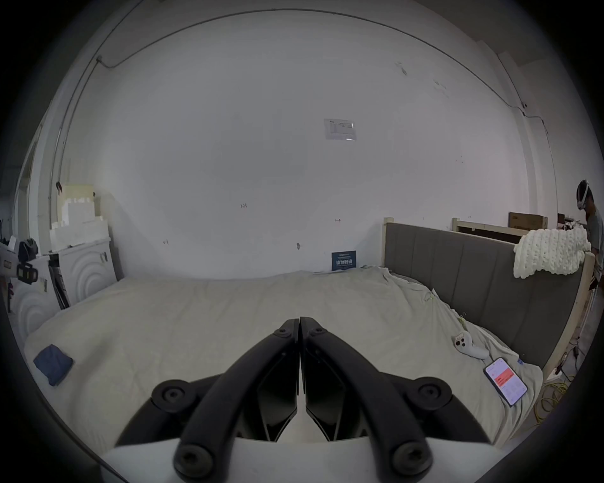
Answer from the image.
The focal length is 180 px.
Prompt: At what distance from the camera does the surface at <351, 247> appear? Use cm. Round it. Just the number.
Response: 121

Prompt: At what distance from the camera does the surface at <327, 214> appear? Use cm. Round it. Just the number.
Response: 116

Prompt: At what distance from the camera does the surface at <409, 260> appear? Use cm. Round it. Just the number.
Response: 84

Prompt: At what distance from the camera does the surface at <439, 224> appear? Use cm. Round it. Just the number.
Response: 126

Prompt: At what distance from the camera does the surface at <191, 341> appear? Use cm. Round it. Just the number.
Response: 48

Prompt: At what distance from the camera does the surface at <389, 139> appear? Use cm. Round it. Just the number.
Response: 111

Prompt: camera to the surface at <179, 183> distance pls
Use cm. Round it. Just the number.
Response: 102

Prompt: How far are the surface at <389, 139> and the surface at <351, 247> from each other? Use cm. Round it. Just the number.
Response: 88

